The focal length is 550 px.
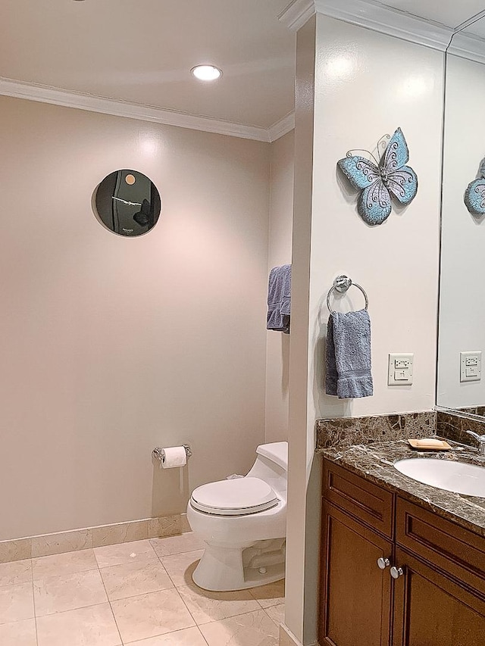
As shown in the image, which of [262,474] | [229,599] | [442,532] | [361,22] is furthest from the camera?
[262,474]

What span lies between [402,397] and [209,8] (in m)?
1.71

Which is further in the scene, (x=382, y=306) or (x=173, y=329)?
(x=173, y=329)

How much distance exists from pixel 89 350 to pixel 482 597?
232 centimetres

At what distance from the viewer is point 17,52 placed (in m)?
2.50

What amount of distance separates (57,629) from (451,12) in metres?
2.98

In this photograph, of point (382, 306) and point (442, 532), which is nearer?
point (442, 532)

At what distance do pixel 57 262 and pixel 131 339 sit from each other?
60 cm

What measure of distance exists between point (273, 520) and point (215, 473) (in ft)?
2.84

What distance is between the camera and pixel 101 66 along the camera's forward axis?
2.62 meters

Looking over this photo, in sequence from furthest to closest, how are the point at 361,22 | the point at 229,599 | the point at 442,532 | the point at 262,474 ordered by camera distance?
the point at 262,474 → the point at 229,599 → the point at 361,22 → the point at 442,532

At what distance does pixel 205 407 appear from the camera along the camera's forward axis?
340cm

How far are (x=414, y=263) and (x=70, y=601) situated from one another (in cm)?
220

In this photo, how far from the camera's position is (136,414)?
3219mm

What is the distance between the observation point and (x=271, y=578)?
277 centimetres

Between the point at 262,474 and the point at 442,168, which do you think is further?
the point at 262,474

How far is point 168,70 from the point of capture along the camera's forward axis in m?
2.65

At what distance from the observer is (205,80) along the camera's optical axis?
2760 mm

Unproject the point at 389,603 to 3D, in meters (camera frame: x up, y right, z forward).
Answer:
(-0.88, 0.46, 1.70)

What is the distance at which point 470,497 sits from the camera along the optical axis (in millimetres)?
1568

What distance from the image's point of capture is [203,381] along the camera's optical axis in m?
3.38

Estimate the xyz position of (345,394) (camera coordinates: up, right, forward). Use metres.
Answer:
(-0.26, 0.37, 1.97)

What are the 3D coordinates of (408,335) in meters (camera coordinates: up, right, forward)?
(-0.05, 0.67, 2.21)
